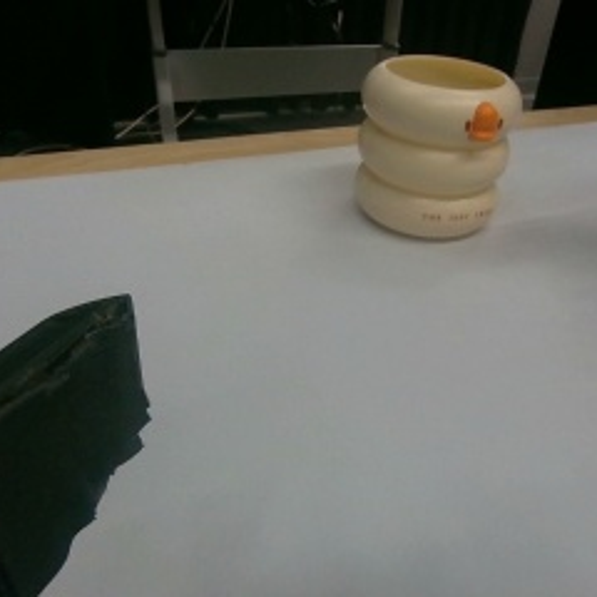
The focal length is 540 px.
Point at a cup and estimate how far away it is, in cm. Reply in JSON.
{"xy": [441, 148], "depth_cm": 32.7}
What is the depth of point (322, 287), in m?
0.316
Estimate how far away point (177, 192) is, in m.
0.394
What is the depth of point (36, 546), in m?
0.064
